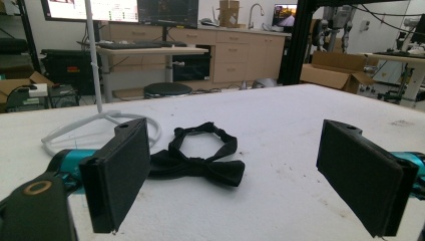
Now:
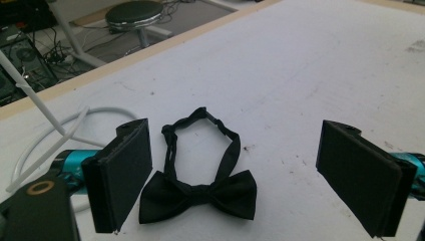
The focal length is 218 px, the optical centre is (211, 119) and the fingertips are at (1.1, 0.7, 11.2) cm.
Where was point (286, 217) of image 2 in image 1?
[267, 196]
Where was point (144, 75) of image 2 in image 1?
[169, 105]
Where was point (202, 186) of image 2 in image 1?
[200, 158]
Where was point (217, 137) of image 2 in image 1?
[217, 143]
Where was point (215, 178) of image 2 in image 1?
[211, 158]
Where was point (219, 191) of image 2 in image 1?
[212, 164]
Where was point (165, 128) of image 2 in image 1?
[177, 128]
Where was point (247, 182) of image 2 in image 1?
[237, 163]
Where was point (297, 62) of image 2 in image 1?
[295, 116]
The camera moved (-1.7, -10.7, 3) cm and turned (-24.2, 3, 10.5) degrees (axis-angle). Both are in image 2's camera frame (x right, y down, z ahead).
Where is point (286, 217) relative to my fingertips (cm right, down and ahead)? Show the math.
Same point in image 1: (267, 196)
Lens distortion: small
Corrected for the turn = (267, 196) rotated by (24.2, -3, -10.5) degrees = (257, 91)
Disparity in y = 91 − 217 = -126 px
Pixels from centre = 91 − 119 = -28 px
Depth = (focal length × move down − pixels from centre × move ahead) / disparity = (218 × (-10.7) − (-28) × 3) / (-126) = (-2332.6 − (-84)) / (-126) = -2248.6 / (-126) = 17.8 cm
Right of the camera = (x − centre x) × depth / focal length = (286 − 211) × 17.8 / 218 = 6.1 cm
Down from the camera = (y − centre y) × depth / focal length = (217 − 119) × 17.8 / 218 = 8.0 cm
Offset = (right, down, depth) − fingertips = (6.1, 8.0, 17.8) − (1.1, 0.7, 11.2) = (5.0, 7.3, 6.6) cm
Between the fingers? no
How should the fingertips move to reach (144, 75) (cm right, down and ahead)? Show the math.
Same point in image 1: (169, 105)
Lens distortion: small
Corrected for the turn = (169, 105) rotated by (24.2, -3, -10.5) degrees = (140, 14)
Disparity in y = 14 − 75 = -61 px
Pixels from centre = 14 − 119 = -105 px
Depth = (focal length × move down − pixels from centre × move ahead) / disparity = (218 × (-10.7) − (-105) × 3) / (-61) = (-2332.6 − (-315)) / (-61) = -2017.6 / (-61) = 33.1 cm
Right of the camera = (x − centre x) × depth / focal length = (144 − 211) × 33.1 / 218 = -10.2 cm
Down from the camera = (y − centre y) × depth / focal length = (75 − 119) × 33.1 / 218 = -6.7 cm
Offset = (right, down, depth) − fingertips = (-10.2, -6.7, 33.1) − (1.1, 0.7, 11.2) = (-11.3, -7.4, 21.9) cm
Between the fingers? no
